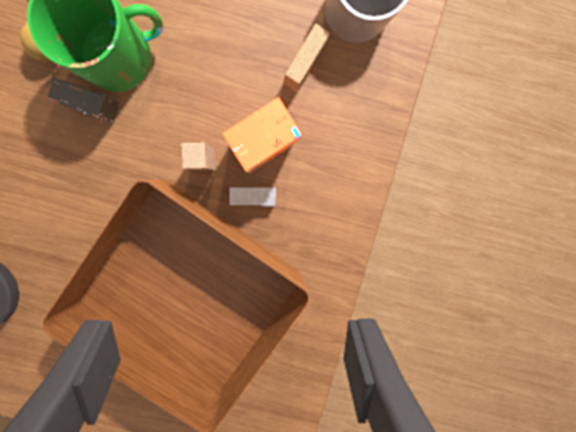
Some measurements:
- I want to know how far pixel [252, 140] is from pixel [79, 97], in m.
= 0.20
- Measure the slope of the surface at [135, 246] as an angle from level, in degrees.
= 0
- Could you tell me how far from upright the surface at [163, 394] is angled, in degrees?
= 0
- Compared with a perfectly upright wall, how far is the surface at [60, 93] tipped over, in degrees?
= 90
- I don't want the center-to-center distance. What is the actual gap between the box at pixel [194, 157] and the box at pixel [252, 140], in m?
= 0.02
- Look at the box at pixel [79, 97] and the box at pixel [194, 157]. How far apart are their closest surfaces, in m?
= 0.10
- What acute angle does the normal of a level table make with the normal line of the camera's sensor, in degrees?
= 7
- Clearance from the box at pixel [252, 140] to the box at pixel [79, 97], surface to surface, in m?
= 0.14
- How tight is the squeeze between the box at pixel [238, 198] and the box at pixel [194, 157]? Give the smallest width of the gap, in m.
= 0.03
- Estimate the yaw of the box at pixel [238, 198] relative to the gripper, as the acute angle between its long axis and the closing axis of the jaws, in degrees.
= 1
